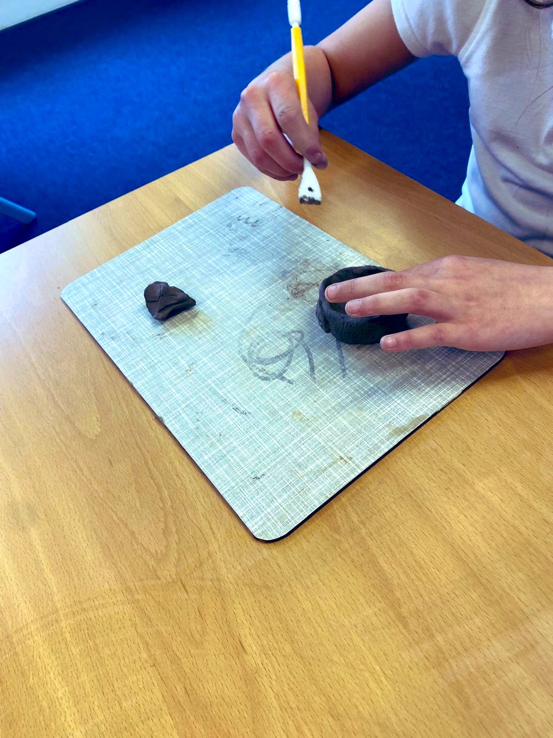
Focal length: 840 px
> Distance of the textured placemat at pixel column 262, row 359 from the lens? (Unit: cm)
60.0 centimeters.
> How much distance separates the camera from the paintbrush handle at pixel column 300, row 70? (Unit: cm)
66.2 centimeters.
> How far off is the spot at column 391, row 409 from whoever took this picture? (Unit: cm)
56.6 centimeters.
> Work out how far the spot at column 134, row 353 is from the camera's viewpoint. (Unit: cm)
62.2 centimeters.
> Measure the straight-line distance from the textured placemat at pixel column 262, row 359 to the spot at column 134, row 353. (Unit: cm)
9.8 centimeters.
